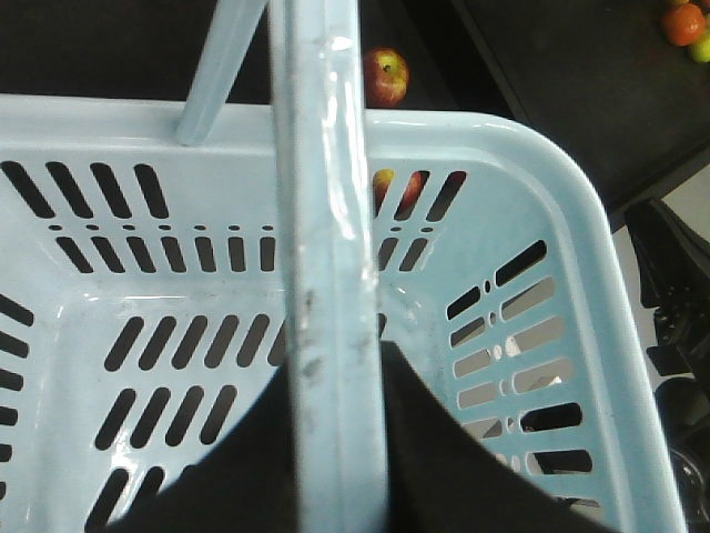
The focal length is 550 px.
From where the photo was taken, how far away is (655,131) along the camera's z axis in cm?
102.6

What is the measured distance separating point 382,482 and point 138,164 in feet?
0.59

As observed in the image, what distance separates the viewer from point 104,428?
291mm

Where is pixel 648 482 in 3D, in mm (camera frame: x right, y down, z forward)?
(98, 76, 177)

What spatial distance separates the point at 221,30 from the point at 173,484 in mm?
129

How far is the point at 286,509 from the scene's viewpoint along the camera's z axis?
0.06 m

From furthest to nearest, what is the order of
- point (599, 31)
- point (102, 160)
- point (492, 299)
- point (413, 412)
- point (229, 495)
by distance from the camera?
point (599, 31) → point (492, 299) → point (102, 160) → point (413, 412) → point (229, 495)

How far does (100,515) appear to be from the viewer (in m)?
0.28

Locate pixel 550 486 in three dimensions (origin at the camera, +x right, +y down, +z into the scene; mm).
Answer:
(84, 98, 223)

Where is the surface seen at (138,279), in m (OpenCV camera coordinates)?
(-0.114, 0.020, 0.308)

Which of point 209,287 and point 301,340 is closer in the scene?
point 301,340

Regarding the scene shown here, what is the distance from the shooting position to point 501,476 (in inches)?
2.68

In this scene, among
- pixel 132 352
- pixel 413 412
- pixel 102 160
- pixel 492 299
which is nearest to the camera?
pixel 413 412

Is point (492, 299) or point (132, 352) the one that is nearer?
point (492, 299)

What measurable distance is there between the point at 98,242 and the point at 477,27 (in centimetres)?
62.3

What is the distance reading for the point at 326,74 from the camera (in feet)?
0.29

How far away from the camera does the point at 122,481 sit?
28.4 cm

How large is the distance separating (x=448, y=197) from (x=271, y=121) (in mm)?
92

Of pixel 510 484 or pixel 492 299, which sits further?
pixel 492 299

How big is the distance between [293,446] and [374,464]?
0.01m

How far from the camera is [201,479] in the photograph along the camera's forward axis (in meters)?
0.07

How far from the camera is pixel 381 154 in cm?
21.7

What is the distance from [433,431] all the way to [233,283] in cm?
25.6
